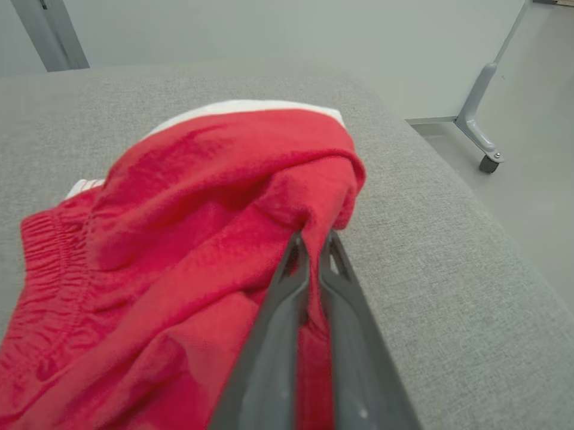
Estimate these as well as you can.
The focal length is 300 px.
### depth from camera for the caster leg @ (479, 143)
The depth is 0.928 meters.

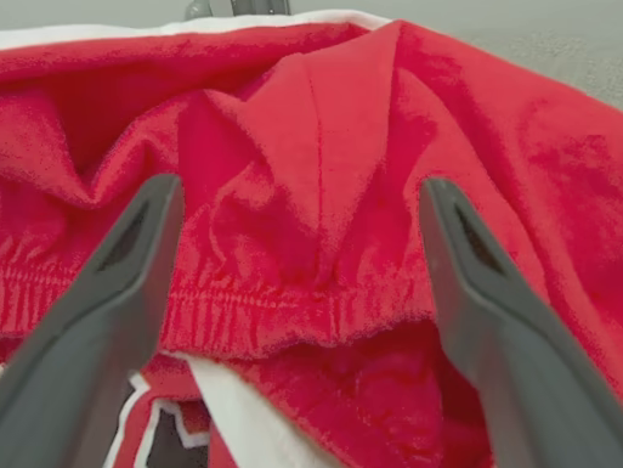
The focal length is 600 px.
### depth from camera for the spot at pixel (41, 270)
The depth is 0.137 meters.

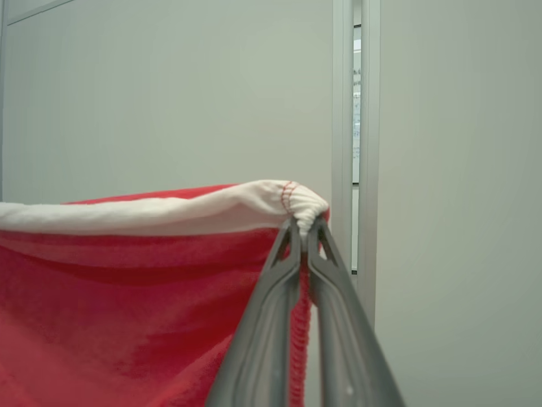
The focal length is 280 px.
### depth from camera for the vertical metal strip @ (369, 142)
The depth is 0.480 meters.

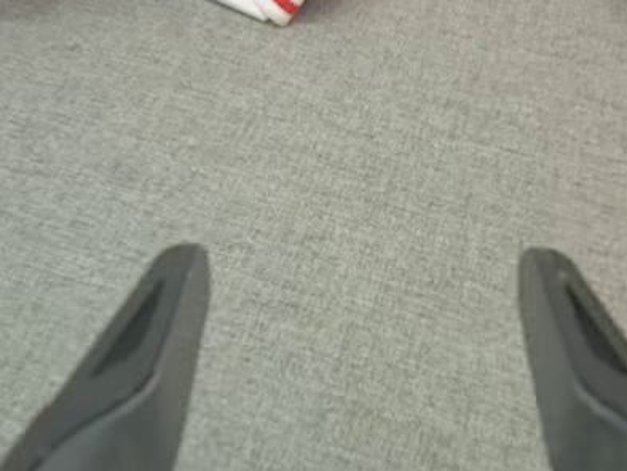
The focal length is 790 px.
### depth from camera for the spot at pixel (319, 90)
The depth is 0.210 meters.

